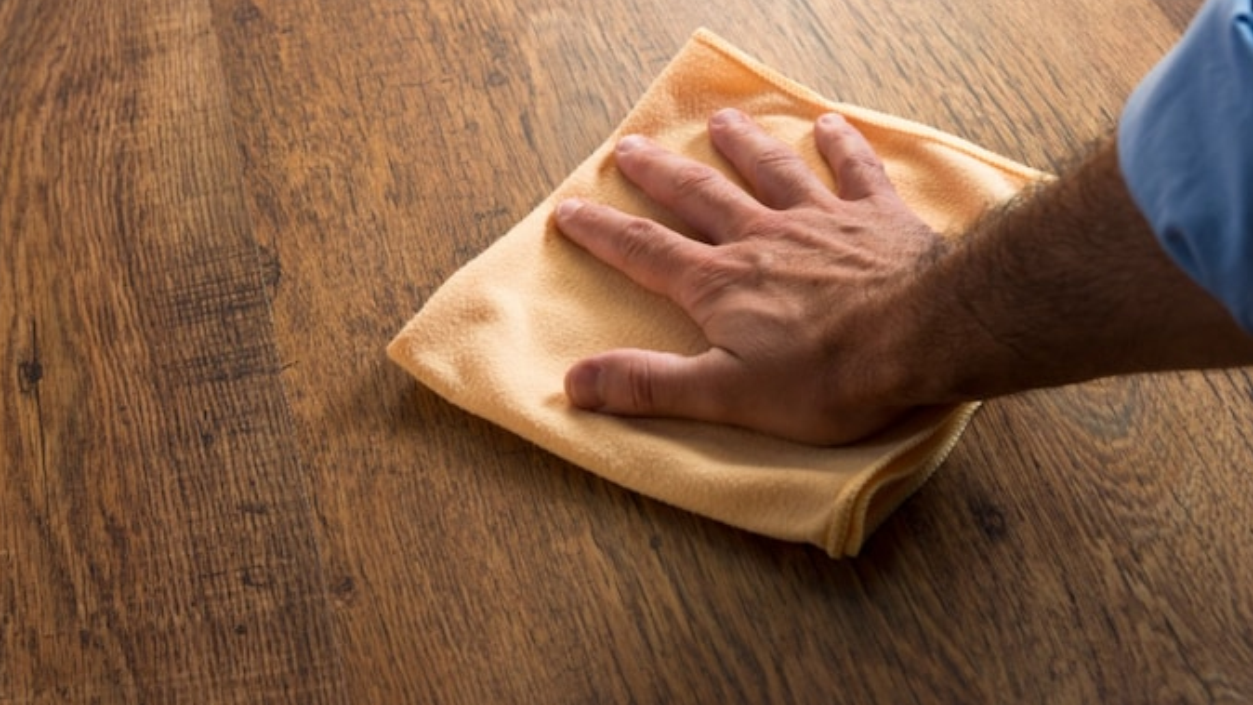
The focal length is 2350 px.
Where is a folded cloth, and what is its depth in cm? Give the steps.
Location: (605, 309)
Edges: (415, 376), (1040, 175)
Size in pixels = √((1040 - 415)² + (376 - 175)²) = 657 px
Actual size ≈ 30.8 cm
Depth = focal length × actual size / size in pixels = 2350 × 30.8 / 657 = 110.2 cm
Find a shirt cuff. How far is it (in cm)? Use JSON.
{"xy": [1248, 190], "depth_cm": 81.3}
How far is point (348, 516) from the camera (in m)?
1.06
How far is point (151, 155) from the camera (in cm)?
122.2
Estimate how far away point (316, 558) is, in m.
1.05
